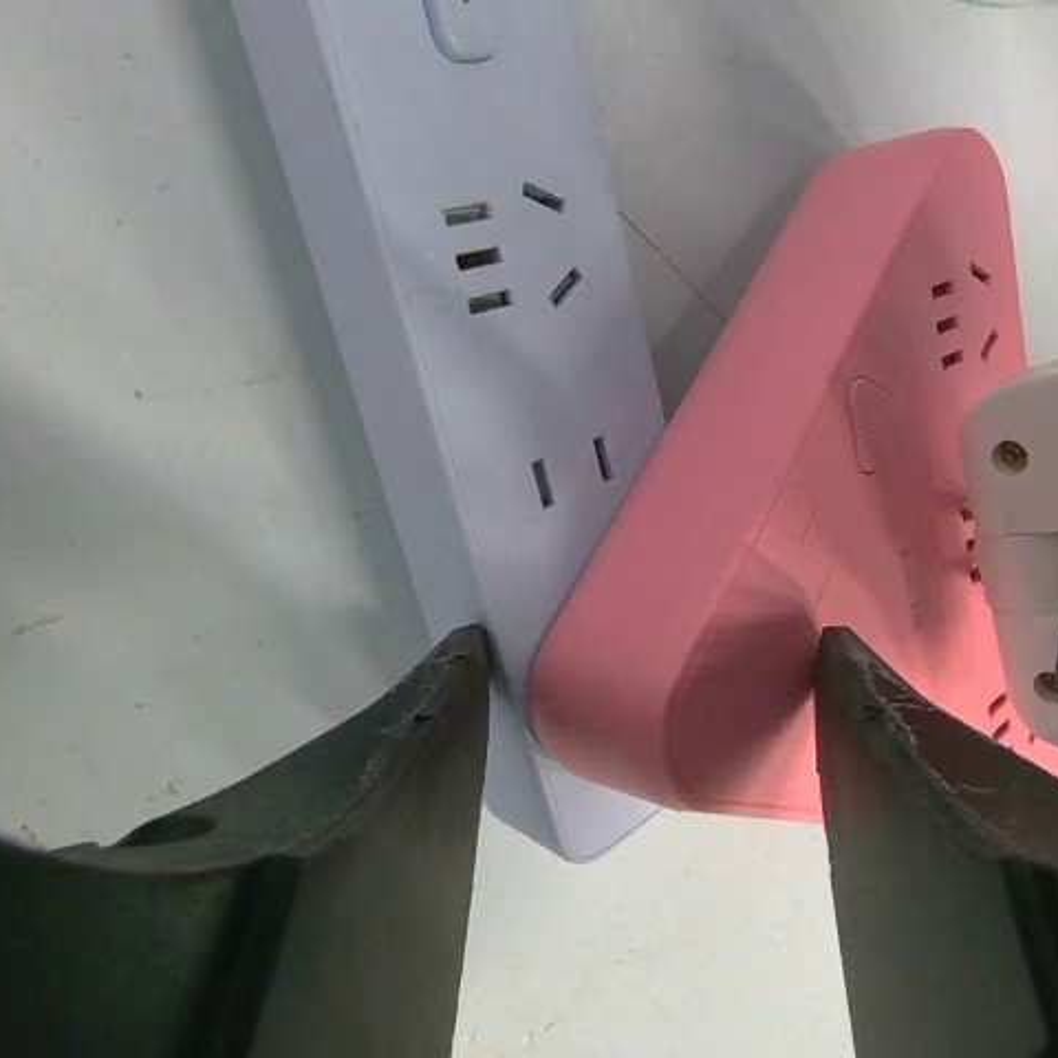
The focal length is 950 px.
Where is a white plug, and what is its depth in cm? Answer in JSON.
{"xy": [426, 93], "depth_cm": 12.8}
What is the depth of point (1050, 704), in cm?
15.7
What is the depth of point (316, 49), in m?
0.119
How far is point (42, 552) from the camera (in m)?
0.149
